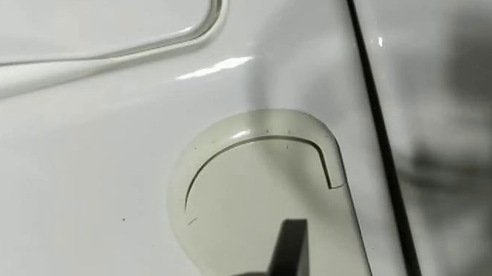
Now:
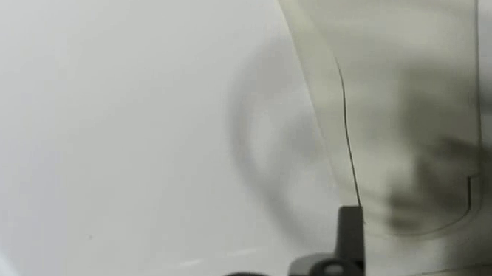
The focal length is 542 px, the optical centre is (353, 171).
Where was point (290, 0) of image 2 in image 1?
[200, 265]
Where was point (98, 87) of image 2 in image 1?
out of view
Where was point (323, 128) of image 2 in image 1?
out of view
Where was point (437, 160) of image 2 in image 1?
out of view
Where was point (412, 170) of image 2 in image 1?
out of view
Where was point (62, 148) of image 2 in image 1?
out of view
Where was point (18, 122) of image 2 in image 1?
out of view
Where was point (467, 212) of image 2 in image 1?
out of view
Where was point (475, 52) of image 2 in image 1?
out of view
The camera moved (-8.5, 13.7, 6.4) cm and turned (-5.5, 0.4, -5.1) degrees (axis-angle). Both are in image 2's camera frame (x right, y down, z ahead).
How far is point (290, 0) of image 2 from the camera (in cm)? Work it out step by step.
In image 1: (200, 265)
Lens distortion: small
With the camera's turn undone = (200, 265) rotated by (5.5, -0.4, 5.1) degrees = (192, 198)
Disparity in y = 198 - 0 = 198 px
Pixels from centre = 198 - 171 = 27 px
Depth = (focal length * move down - pixels from centre * move ahead) / disparity = (542 * 13.7 - 27 * 6.4) / 198 = (7425.4 - 172.8) / 198 = 7252.6 / 198 = 36.6 cm
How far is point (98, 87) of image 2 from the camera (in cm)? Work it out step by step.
In image 1: out of view, so can't triangulate
Depth: about 39.1 cm
